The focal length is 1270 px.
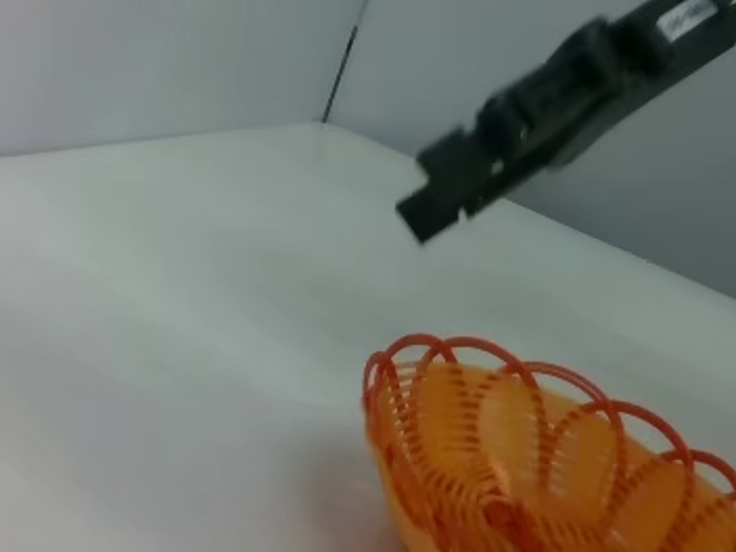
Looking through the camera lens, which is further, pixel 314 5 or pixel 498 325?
pixel 314 5

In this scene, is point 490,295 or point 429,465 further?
point 490,295

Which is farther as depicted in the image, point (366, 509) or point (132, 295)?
point (132, 295)

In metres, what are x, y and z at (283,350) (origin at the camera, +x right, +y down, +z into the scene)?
(-0.034, 0.030, 0.517)

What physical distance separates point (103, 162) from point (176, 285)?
15.0 cm

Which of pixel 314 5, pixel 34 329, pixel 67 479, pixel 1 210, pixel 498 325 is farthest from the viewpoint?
pixel 314 5

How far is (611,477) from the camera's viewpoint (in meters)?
0.430

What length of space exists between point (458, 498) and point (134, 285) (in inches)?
7.49

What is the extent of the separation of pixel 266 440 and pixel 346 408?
52 millimetres

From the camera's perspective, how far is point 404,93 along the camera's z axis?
0.907 metres

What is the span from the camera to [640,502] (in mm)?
422

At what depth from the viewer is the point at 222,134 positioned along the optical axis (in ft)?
2.624

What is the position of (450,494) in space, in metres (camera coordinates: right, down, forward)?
(0.025, 0.068, 0.398)

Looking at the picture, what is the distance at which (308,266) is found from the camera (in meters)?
0.621

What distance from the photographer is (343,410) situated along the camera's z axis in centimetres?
48.3

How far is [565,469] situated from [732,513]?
0.190ft

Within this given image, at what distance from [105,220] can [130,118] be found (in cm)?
13.2

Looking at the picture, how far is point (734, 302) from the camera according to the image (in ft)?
2.711

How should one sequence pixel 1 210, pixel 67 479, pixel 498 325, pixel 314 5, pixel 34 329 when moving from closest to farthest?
pixel 67 479 < pixel 34 329 < pixel 1 210 < pixel 498 325 < pixel 314 5

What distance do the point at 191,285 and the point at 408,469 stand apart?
212 millimetres

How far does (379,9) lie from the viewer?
897mm

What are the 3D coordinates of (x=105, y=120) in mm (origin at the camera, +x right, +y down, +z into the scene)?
(-142, -84, 683)

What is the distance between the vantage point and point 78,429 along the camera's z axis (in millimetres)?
405
